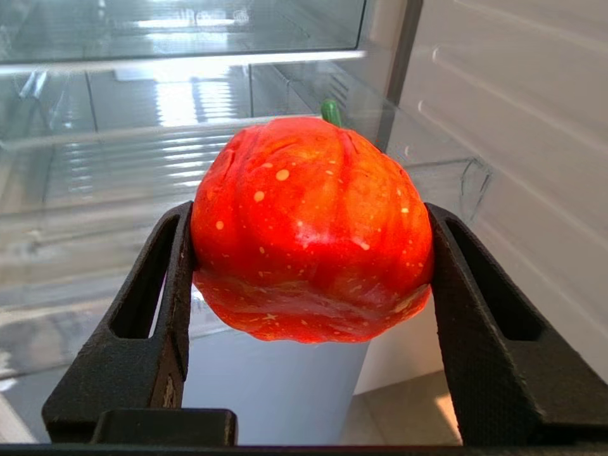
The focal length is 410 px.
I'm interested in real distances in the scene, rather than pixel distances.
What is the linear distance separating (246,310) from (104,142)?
48.5 cm

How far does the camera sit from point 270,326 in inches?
4.96

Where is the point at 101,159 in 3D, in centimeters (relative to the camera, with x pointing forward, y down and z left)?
(50.8, -8.8, 26.1)

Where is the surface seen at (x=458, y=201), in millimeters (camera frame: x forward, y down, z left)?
(412, -26, -150)

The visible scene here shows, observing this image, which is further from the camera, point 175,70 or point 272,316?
point 175,70

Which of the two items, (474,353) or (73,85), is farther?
(73,85)

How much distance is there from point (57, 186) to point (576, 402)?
1.798 feet

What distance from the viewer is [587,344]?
313mm

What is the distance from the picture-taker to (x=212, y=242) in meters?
0.10

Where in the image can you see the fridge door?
[567,126]

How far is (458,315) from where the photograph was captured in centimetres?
9.4

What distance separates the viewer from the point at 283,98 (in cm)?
57.0

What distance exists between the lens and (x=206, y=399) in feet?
2.45

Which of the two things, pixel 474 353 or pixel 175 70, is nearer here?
pixel 474 353

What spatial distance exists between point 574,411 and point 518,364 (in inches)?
0.40

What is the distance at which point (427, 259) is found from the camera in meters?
0.11

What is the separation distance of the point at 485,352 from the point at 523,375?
1.0 centimetres

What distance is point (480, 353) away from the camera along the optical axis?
3.34 inches
